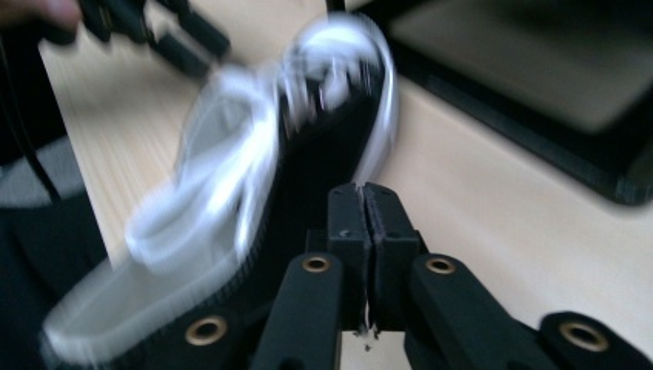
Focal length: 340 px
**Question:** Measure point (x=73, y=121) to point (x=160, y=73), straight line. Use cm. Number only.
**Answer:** 8.6

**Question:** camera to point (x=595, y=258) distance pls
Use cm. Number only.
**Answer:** 15.6

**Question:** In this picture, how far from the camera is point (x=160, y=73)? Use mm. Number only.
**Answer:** 313

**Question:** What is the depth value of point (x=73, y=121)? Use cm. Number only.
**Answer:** 29.4

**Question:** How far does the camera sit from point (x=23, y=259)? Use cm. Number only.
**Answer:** 26.5

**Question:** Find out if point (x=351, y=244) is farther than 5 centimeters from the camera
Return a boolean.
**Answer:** True

